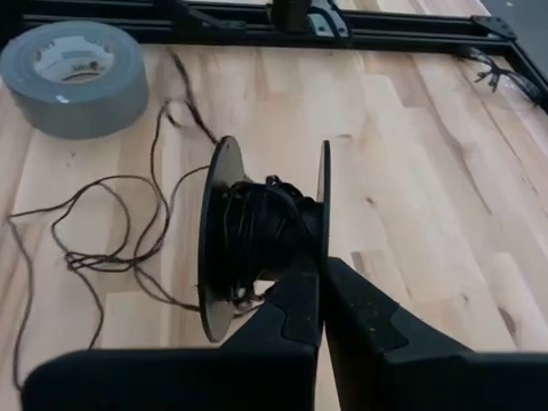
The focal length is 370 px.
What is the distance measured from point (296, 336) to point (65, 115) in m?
0.39

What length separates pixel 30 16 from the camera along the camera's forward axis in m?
0.47

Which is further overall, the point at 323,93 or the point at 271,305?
the point at 323,93

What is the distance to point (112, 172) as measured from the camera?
0.38 m

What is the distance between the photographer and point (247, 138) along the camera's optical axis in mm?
425

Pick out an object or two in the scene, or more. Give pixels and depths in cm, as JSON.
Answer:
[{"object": "small black spool", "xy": [256, 247], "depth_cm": 12.7}, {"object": "grey tape roll", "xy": [79, 69], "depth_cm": 43.5}, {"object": "wooden table", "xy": [434, 171], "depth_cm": 43.3}]

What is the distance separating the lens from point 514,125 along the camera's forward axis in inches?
19.67

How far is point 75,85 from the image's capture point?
36.7 cm

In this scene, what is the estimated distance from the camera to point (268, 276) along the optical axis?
130 millimetres

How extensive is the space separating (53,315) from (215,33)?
392 mm

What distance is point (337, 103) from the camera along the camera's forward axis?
47.8cm

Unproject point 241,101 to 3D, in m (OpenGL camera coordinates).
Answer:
(-0.040, 0.129, -0.457)

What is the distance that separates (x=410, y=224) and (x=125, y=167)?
303mm

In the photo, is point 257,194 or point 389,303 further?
point 257,194

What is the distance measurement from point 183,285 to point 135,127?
19.7 cm

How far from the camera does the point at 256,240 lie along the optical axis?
4.99 inches

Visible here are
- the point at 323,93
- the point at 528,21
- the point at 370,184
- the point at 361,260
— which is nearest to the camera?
the point at 361,260

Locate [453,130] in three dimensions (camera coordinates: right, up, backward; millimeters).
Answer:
(237, 98, -477)
